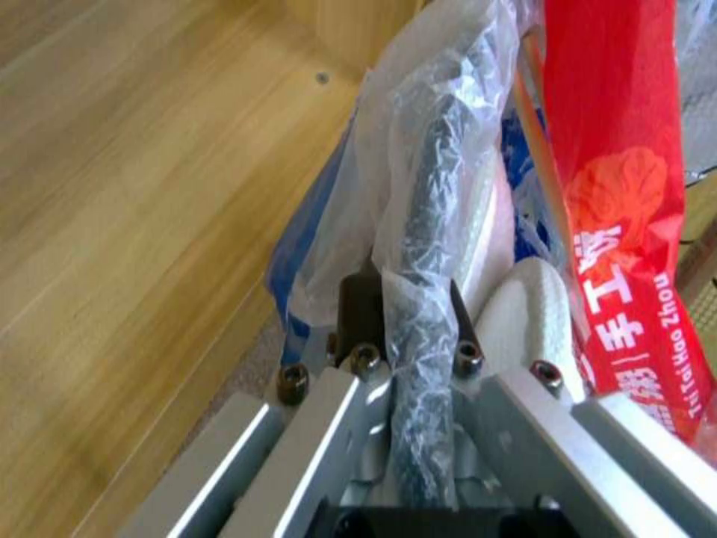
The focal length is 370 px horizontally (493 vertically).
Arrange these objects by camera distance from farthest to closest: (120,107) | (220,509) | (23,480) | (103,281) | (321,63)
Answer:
1. (321,63)
2. (120,107)
3. (103,281)
4. (23,480)
5. (220,509)

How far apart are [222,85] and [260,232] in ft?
0.453

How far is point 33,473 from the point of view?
0.242 meters

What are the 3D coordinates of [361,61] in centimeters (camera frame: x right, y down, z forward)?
(0.5, -17.8, 41.0)

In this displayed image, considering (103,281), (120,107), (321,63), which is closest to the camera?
(103,281)

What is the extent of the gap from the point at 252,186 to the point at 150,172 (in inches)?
3.60

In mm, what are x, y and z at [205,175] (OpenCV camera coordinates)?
(-142, -68, 341)

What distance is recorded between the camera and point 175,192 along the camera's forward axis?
1.079 ft

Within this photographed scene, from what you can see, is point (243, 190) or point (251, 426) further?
point (243, 190)

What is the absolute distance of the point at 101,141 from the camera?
0.333 meters

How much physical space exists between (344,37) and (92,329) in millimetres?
323

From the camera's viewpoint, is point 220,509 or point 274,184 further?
point 274,184

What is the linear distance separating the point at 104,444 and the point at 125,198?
6.13 inches

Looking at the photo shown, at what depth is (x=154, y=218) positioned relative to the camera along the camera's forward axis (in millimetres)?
317

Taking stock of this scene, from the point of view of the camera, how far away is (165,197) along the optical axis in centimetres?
32.5

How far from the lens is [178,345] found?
11.27 inches

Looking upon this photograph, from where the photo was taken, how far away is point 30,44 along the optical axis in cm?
35.4

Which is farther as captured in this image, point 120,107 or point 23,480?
point 120,107

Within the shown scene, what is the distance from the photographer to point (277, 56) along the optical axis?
1.331 ft

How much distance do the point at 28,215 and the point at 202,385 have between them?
184mm

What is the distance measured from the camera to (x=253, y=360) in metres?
0.300

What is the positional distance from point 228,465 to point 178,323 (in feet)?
0.805

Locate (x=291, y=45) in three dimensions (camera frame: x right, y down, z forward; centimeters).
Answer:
(-7.5, -19.5, 41.6)
